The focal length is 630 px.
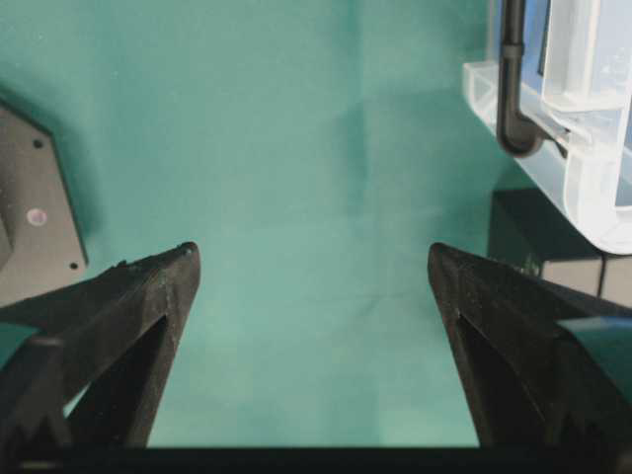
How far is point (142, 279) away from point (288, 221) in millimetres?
270

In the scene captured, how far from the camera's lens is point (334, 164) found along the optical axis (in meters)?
0.384

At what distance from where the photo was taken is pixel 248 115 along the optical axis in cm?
36.5

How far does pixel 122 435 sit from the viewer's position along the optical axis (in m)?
0.124

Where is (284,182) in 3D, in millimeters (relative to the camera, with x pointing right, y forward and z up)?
(-13, 387, 31)

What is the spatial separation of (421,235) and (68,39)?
24.1cm

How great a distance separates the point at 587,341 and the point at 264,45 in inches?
11.23

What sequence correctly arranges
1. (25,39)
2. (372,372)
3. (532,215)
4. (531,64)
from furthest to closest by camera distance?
1. (372,372)
2. (532,215)
3. (25,39)
4. (531,64)

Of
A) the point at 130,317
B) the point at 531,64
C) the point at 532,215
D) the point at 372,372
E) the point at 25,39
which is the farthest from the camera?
the point at 372,372

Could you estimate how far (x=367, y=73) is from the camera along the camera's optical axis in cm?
35.8

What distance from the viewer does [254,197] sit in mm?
390

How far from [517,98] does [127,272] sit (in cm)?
19.8

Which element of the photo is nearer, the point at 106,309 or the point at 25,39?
the point at 106,309

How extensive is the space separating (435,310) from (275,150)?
0.540ft

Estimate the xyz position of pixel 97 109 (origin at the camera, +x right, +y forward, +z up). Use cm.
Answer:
(-11.9, 35.7, 7.0)

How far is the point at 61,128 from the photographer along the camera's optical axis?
0.361 meters

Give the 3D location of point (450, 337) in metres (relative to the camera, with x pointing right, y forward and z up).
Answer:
(0.036, 0.156, -0.026)

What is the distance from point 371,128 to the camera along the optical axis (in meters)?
0.375

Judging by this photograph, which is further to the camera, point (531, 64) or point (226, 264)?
point (226, 264)

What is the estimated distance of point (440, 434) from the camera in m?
0.501

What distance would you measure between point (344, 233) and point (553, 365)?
1.001 feet

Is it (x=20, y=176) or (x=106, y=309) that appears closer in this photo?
(x=106, y=309)

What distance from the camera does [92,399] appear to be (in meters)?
0.129
